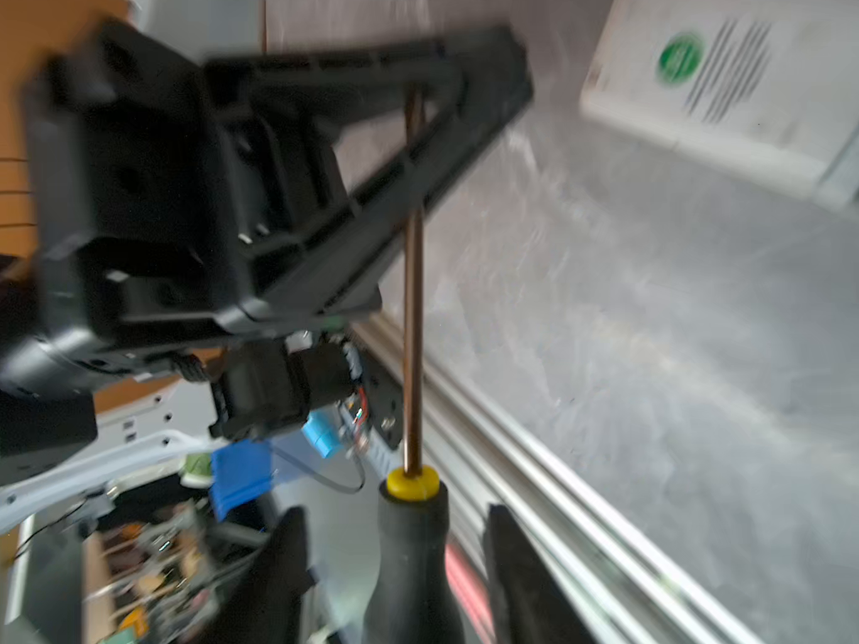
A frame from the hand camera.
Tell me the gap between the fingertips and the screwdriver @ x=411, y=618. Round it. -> about 0.02 meters
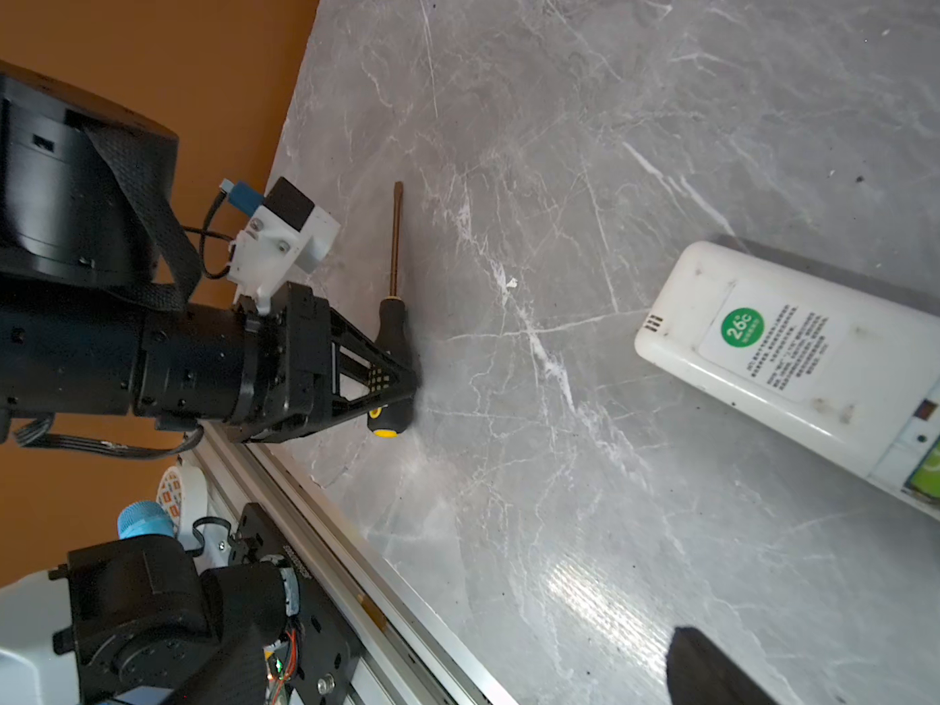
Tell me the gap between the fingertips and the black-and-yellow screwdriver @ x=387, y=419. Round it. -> about 0.22 meters
